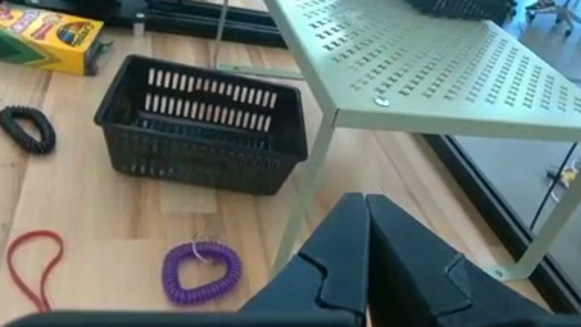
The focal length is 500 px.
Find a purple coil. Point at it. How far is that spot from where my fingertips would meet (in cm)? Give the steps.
Where the fingertips would meet: at (372, 214), depth ≈ 10.9 cm
Purple coil: at (208, 292), depth ≈ 31.0 cm
Ahead = object depth - fingertip depth = 31.0 - 10.9 = 20.1 cm
Right of the fingertips ≈ -8.3 cm
Down from the fingertips ≈ 8.4 cm
Total distance = √(ahead² + right² + down²) = √(20.1² + (-8.3)² + 8.4²) = 23.3 cm
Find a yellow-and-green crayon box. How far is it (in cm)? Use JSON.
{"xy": [28, 35], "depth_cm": 45.9}
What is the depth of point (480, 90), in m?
0.32
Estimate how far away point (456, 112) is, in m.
0.29
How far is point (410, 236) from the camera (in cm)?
8.2
